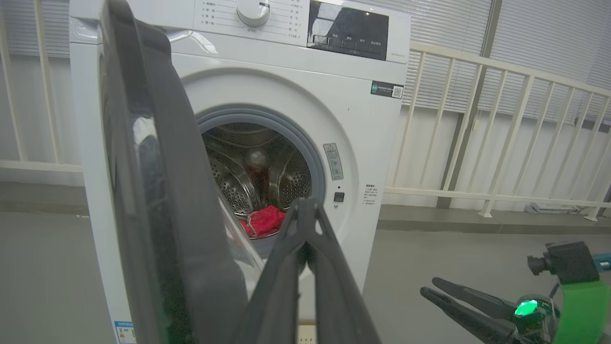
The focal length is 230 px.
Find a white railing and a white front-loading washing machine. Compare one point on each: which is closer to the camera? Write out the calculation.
White railing: pixel (493, 196), depth ≈ 163.6 cm
White front-loading washing machine: pixel (293, 77), depth ≈ 41.5 cm
Compare the depths: 41.5 < 163.6
Answer: white front-loading washing machine
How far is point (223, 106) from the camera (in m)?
0.435
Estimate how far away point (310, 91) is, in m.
0.427
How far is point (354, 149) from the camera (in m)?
0.476
